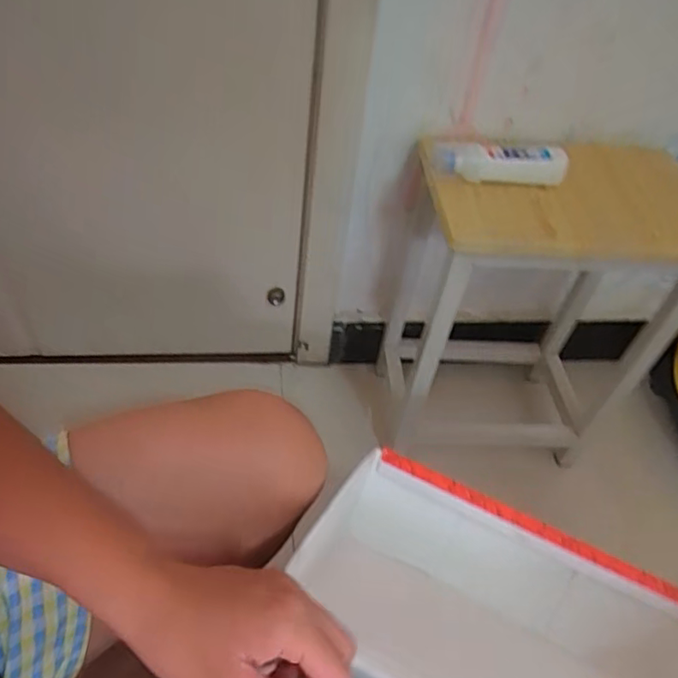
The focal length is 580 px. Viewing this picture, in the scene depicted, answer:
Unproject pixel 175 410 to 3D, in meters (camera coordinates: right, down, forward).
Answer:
(-0.129, 0.056, 0.442)

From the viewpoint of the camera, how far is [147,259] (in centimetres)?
85.8

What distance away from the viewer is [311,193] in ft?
2.905

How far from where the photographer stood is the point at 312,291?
1.022 metres

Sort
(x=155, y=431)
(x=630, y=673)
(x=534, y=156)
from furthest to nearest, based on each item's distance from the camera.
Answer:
(x=534, y=156) → (x=630, y=673) → (x=155, y=431)

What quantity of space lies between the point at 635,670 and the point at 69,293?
2.948 feet

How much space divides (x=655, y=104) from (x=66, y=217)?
804mm

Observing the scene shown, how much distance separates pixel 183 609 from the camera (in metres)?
0.260

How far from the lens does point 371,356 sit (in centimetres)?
109.0

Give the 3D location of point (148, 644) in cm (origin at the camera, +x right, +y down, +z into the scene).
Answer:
(-9.1, 14.5, 25.7)

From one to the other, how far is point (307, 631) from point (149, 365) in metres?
0.877

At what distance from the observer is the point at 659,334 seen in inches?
31.30

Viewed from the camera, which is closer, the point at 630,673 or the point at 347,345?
the point at 630,673

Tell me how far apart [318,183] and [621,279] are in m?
0.497

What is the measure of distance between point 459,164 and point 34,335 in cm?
77.5

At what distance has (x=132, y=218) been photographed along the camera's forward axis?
2.639ft

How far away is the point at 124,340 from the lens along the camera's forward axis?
40.14 inches

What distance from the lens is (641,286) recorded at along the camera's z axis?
39.15 inches

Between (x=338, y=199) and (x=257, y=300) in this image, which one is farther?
(x=257, y=300)

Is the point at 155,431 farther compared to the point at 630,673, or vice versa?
the point at 630,673

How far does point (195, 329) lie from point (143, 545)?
30.02 inches

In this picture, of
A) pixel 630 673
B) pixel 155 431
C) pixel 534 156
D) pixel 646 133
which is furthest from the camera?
pixel 646 133

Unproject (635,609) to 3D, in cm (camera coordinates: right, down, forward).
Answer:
(24.8, 22.9, 49.4)
